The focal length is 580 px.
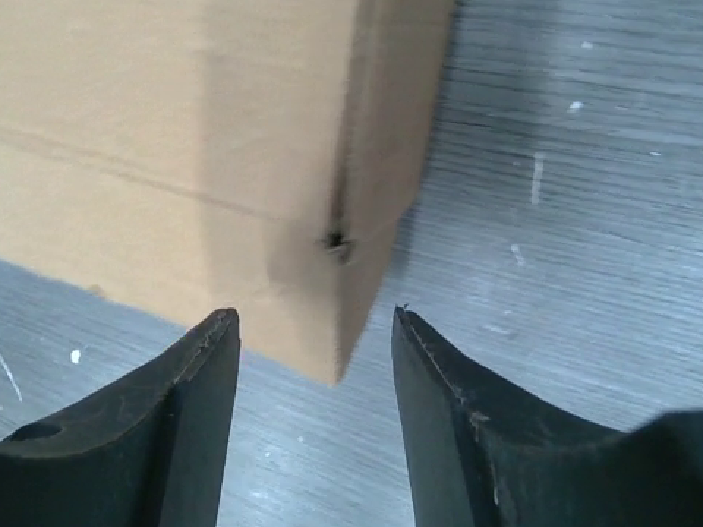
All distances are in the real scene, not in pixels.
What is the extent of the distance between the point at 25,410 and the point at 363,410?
0.771ft

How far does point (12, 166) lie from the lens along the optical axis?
18.9 centimetres

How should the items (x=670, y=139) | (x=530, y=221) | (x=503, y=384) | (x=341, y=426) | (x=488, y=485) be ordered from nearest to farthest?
(x=488, y=485) → (x=503, y=384) → (x=670, y=139) → (x=530, y=221) → (x=341, y=426)

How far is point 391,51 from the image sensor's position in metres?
0.141

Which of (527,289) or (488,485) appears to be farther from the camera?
(527,289)

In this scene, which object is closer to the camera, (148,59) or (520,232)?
(148,59)

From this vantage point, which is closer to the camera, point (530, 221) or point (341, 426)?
point (530, 221)

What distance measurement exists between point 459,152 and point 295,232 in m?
0.071

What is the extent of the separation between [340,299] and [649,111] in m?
0.105

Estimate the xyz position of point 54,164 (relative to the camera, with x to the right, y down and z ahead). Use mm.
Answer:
(-96, -32, 180)

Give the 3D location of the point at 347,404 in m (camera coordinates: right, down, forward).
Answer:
(-0.002, 0.061, 0.249)

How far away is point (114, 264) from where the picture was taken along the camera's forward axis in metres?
0.192

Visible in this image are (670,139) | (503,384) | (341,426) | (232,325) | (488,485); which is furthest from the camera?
(341,426)

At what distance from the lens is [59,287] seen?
297mm

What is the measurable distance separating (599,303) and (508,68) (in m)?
0.082

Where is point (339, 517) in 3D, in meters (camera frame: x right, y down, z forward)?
(-0.006, 0.120, 0.275)

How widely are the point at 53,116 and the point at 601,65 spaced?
0.166 m

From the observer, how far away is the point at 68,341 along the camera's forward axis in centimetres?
30.9

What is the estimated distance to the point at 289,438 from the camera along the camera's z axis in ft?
0.884

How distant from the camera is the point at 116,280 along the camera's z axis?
19.5 cm

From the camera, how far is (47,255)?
0.670 ft

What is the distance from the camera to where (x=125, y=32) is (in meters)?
0.152

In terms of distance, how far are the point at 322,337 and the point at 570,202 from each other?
90 mm
